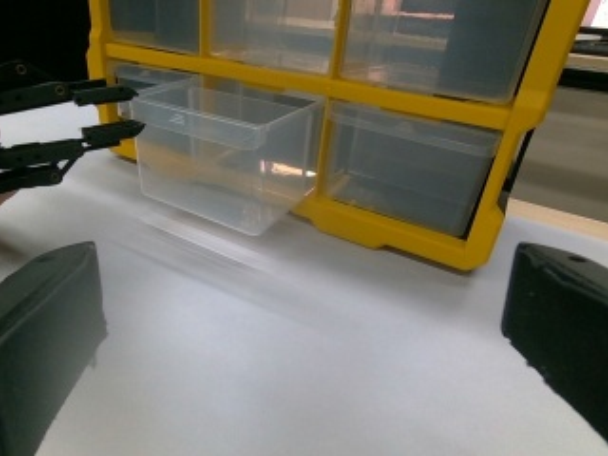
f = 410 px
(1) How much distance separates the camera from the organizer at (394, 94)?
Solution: 28.1 centimeters.
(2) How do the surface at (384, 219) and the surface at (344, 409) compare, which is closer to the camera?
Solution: The surface at (344, 409).
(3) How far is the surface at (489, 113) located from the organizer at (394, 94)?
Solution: 6.0 centimeters.
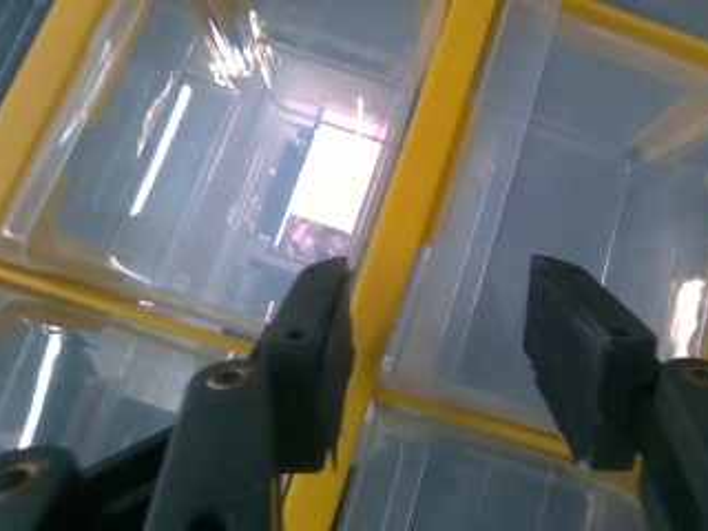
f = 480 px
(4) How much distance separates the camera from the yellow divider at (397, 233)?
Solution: 12.1 centimeters.
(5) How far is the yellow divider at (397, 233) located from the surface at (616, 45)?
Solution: 8.7 centimeters.
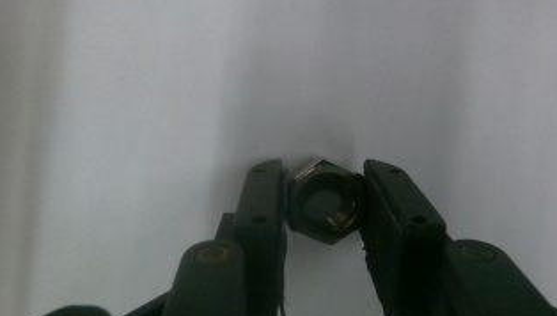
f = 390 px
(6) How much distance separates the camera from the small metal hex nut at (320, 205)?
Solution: 9.0 centimeters.
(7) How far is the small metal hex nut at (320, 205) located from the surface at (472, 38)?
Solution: 7.1 centimeters.
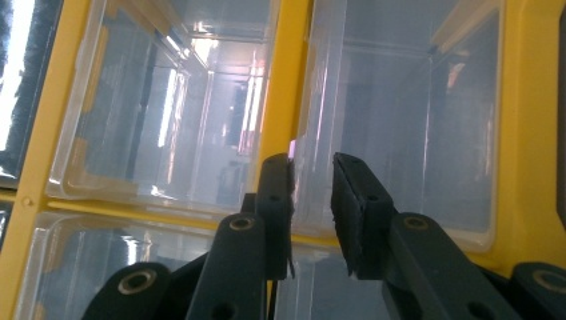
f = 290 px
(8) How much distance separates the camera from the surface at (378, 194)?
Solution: 7.3 centimeters.
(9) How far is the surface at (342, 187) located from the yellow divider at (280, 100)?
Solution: 3.5 centimeters.
